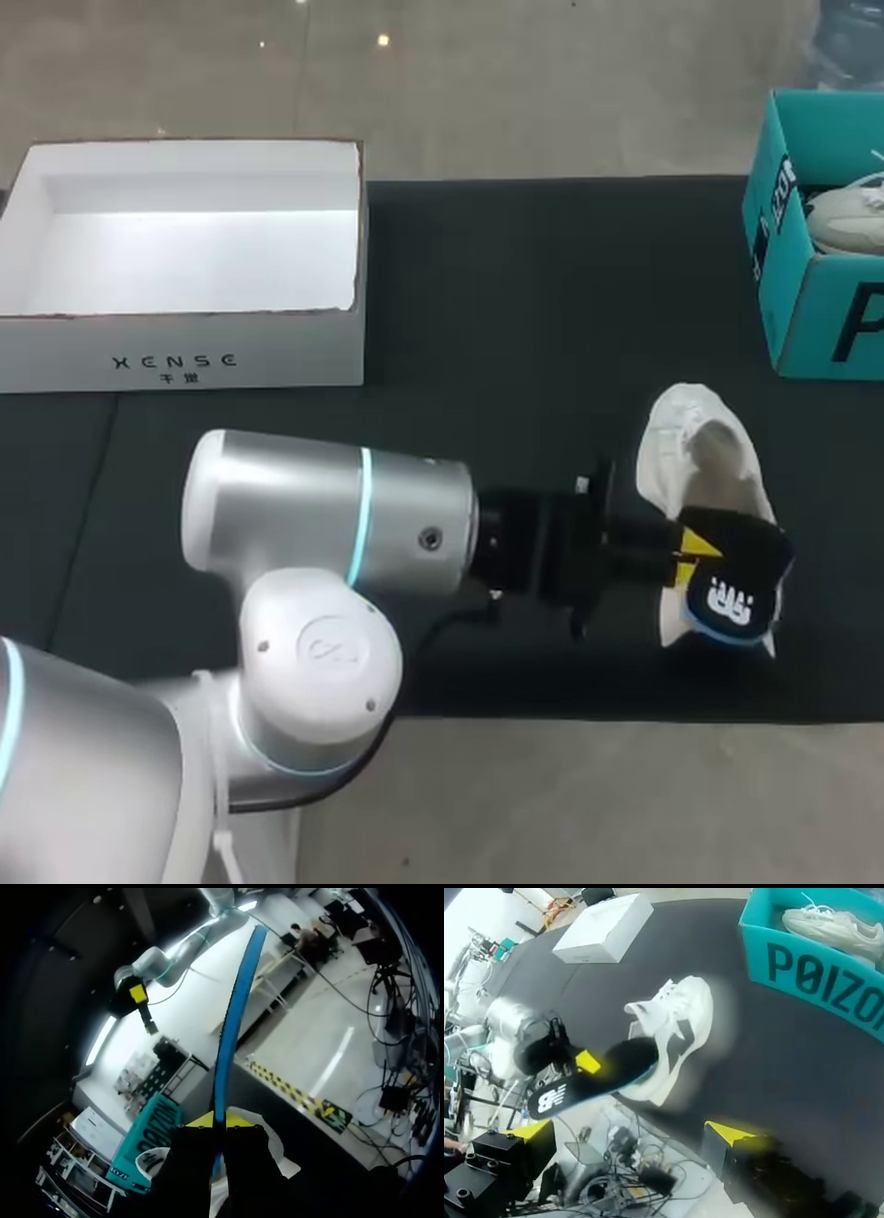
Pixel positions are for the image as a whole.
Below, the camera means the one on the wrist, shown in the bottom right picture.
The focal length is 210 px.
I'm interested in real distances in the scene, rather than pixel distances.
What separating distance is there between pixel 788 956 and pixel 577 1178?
1.270 metres

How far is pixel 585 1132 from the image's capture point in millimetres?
1375

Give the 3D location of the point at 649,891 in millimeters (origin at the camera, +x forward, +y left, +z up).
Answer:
(2232, 101, 2271)

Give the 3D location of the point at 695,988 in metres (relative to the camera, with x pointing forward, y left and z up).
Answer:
(0.402, -0.066, 0.130)

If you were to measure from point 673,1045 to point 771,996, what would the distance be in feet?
0.786

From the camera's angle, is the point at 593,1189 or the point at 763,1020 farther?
the point at 593,1189

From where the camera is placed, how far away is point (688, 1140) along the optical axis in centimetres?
36.7

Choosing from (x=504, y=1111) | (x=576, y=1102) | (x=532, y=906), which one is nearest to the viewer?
(x=576, y=1102)

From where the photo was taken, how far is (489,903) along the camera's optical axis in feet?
7.084

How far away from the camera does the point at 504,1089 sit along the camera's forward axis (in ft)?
5.261

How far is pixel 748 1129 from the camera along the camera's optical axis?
328mm

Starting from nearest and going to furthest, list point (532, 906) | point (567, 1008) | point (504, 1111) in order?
1. point (567, 1008)
2. point (504, 1111)
3. point (532, 906)

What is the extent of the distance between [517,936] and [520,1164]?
5.084 metres

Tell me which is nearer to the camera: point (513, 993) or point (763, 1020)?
point (763, 1020)

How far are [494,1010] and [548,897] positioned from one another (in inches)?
198.35

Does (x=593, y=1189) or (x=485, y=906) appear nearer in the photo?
(x=593, y=1189)

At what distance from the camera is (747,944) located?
31.5 centimetres

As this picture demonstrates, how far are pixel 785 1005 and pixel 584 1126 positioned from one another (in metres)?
1.486

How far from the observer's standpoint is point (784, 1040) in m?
0.347

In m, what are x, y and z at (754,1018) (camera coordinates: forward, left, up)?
(0.387, -0.186, 0.068)

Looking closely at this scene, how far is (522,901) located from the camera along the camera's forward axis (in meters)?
2.785

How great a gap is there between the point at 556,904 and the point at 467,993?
2.953m

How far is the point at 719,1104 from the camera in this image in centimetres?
36.6
